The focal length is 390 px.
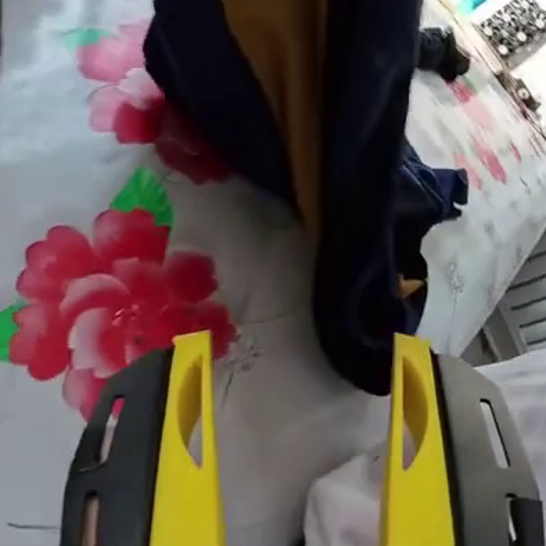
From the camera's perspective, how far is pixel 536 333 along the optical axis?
210.5 centimetres

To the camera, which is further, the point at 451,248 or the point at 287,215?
the point at 451,248

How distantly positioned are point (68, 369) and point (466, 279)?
1.748 ft

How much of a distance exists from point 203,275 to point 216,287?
16mm

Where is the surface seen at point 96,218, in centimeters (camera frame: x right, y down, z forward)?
(-14.1, -4.7, 29.8)

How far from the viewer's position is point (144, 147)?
1.138ft

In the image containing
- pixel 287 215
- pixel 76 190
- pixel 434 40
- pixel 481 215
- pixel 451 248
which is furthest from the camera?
pixel 434 40

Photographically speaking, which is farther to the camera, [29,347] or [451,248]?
[451,248]

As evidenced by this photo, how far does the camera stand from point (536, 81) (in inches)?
71.43

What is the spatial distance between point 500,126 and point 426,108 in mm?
589

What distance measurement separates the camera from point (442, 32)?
0.988 m

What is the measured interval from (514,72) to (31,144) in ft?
7.960

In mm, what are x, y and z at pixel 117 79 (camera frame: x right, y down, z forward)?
(-159, -199, 362)

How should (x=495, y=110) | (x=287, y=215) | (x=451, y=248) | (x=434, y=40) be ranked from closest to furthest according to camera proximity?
1. (x=287, y=215)
2. (x=451, y=248)
3. (x=434, y=40)
4. (x=495, y=110)

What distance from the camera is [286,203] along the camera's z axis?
1.315 feet

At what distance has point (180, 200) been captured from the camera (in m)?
0.344

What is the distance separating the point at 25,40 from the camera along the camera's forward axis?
0.324 m

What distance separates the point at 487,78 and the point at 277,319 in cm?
165.6

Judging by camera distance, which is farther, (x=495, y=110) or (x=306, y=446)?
(x=495, y=110)

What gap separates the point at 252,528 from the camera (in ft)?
0.819

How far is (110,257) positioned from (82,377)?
94 millimetres

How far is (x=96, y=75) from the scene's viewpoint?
13.85 inches

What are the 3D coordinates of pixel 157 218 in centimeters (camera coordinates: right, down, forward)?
(-9.8, -4.8, 32.5)
